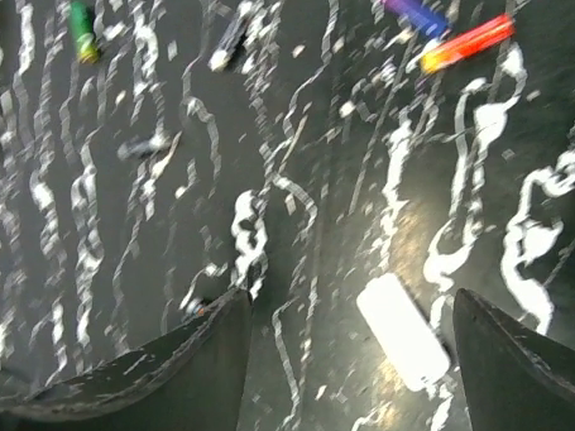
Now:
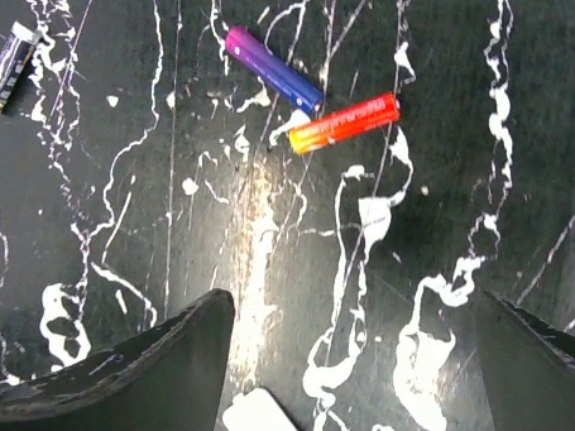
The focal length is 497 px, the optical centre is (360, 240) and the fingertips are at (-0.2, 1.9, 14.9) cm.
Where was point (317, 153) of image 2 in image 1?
[444, 73]
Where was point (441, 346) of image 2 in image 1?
[546, 234]
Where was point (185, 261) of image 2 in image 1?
[338, 168]
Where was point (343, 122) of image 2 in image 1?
[465, 41]
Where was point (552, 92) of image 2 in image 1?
out of view
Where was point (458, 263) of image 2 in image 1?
[561, 157]
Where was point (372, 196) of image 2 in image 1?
[488, 104]
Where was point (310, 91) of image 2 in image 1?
[440, 21]
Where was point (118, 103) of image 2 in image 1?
[302, 51]
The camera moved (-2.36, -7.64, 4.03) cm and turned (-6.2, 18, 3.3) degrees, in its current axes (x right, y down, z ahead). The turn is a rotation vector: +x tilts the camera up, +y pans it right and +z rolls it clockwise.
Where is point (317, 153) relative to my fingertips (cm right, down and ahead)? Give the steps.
Same point in image 1: (444, 73)
Lens distortion: small
Without the rotation = (444, 73) rotated by (6.2, -18, -3.3) degrees = (275, 10)
Parallax in y = 10 - 153 = -143 px
Pixels from centre = 10 - 240 = -230 px
Depth = (focal length * move down - pixels from centre * move ahead) / parallax = (497 * (-7.64) - (-230) * 4.03) / (-143) = (-3797.08 - (-926.9)) / (-143) = -2870.18 / (-143) = 20.1 cm
Right of the camera = (x - centre x) * depth / focal length = (317 - 360) * 20.1 / 497 = -1.7 cm
Down from the camera = (y - centre y) * depth / focal length = (153 - 240) * 20.1 / 497 = -3.5 cm
Offset = (right, down, depth) - fingertips = (-1.7, -3.5, 20.1) - (-0.2, 1.9, 14.9) = (-1.5, -5.4, 5.2) cm
Between the fingers? no
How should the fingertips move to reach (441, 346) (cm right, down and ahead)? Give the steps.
Same point in image 1: (546, 234)
Lens distortion: small
Without the rotation = (546, 234) rotated by (6.2, -18, -3.3) degrees = (380, 176)
Parallax in y = 176 - 346 = -170 px
Pixels from centre = 176 - 240 = -64 px
Depth = (focal length * move down - pixels from centre * move ahead) / parallax = (497 * (-7.64) - (-64) * 4.03) / (-170) = (-3797.08 - (-257.92)) / (-170) = -3539.16 / (-170) = 20.8 cm
Right of the camera = (x - centre x) * depth / focal length = (441 - 360) * 20.8 / 497 = 3.4 cm
Down from the camera = (y - centre y) * depth / focal length = (346 - 240) * 20.8 / 497 = 4.4 cm
Offset = (right, down, depth) - fingertips = (3.4, 4.4, 20.8) - (-0.2, 1.9, 14.9) = (3.6, 2.5, 5.9) cm
Between the fingers? no
